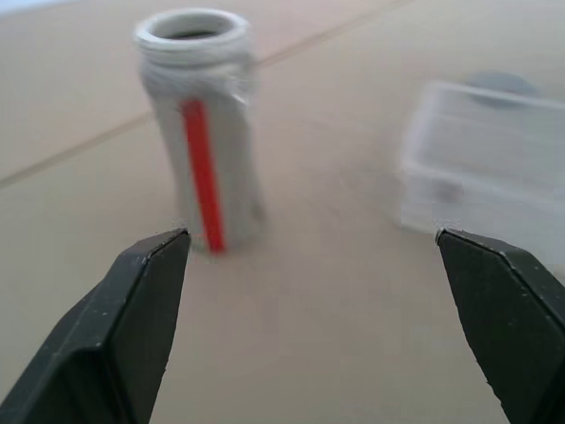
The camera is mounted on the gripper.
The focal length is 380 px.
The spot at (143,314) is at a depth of 3 in.
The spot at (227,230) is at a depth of 8 in.
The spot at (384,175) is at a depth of 9 in.
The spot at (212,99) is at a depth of 6 in.
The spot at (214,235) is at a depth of 8 in.
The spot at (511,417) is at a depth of 3 in.
